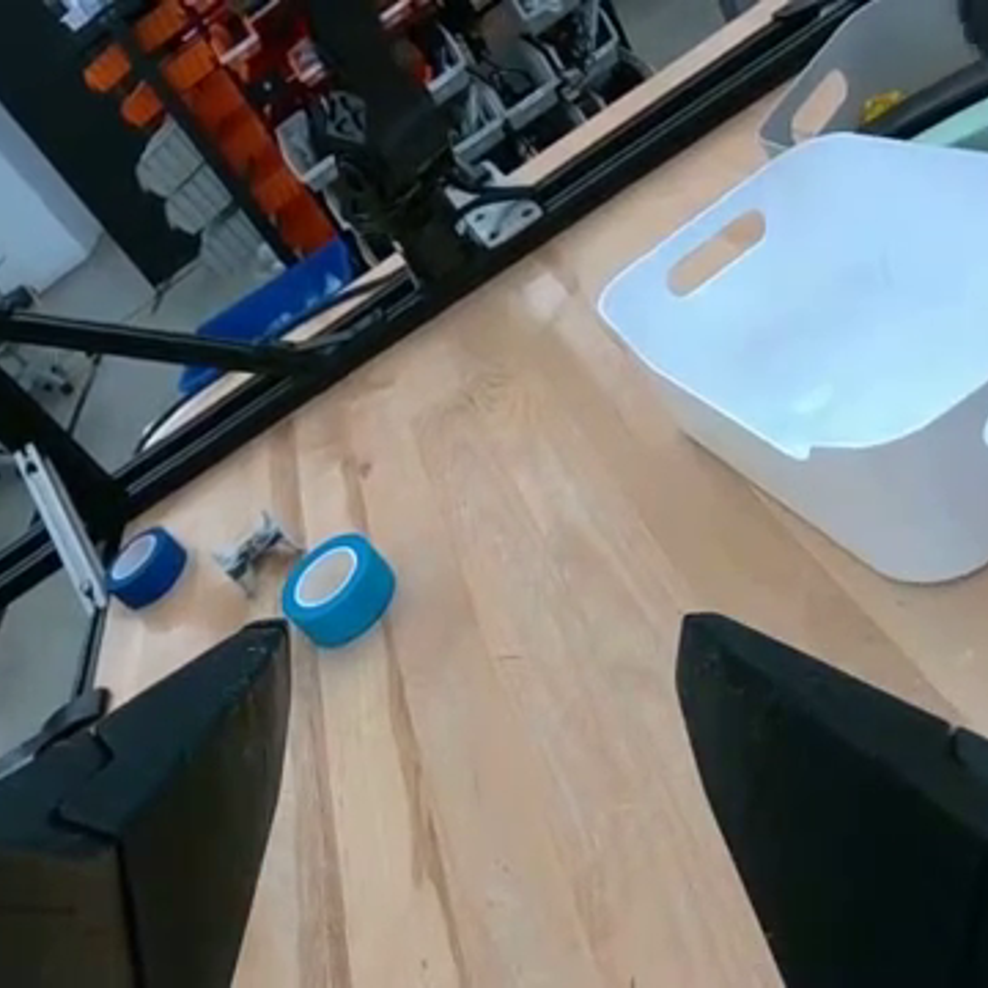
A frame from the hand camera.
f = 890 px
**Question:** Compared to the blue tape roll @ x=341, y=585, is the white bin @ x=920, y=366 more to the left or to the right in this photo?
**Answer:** right

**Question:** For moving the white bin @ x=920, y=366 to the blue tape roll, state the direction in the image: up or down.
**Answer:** down

